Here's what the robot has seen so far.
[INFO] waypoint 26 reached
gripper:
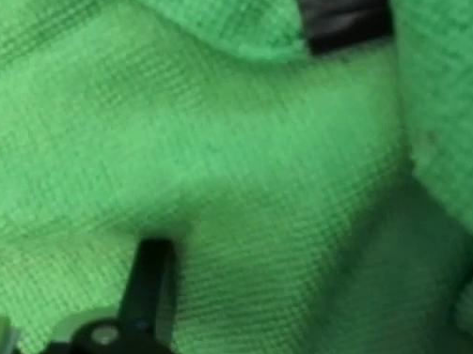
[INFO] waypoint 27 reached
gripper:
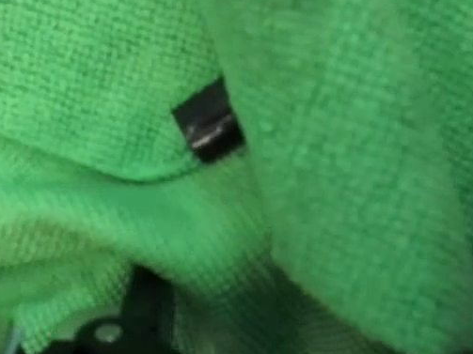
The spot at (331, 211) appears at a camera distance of 0.13 metres.
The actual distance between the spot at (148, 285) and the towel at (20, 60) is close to 0.06 metres.
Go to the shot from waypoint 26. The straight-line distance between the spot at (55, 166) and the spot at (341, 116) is 0.06 metres.
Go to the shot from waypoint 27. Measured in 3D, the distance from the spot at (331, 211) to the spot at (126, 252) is 0.05 metres.
